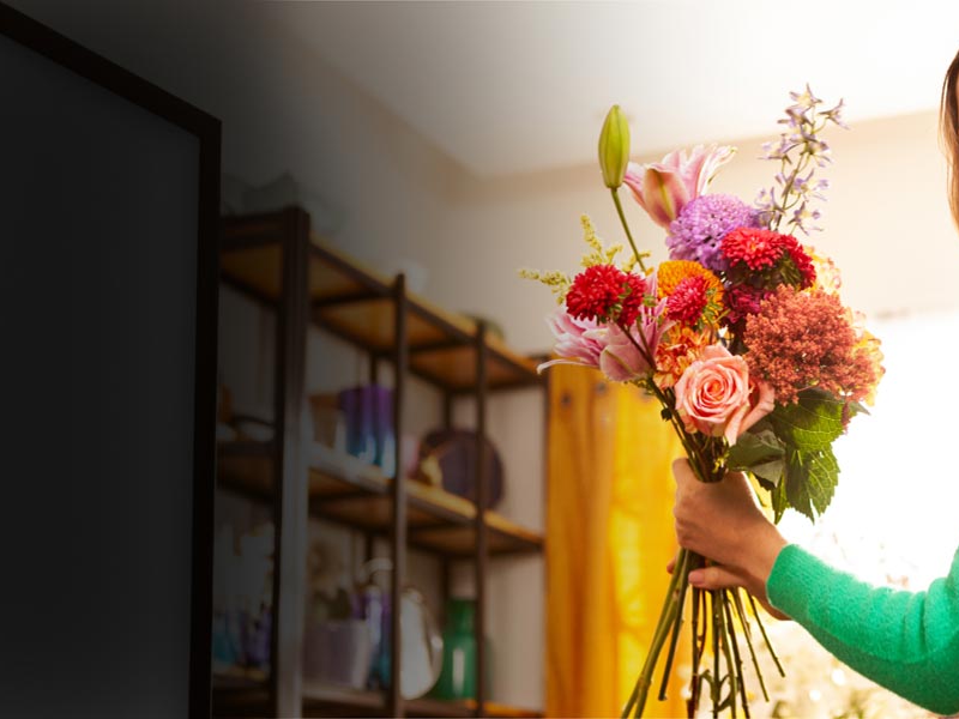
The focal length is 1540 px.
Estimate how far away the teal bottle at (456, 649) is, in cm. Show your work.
Edges: (468, 599), (451, 700)
Actual size ≈ 22.5 cm
Apparent size = √((468 − 451)² + (700 − 599)²) = 102 px
Distance from the camera = focal length × actual size / apparent size = 1540 × 22.5 / 102 = 339.7 cm
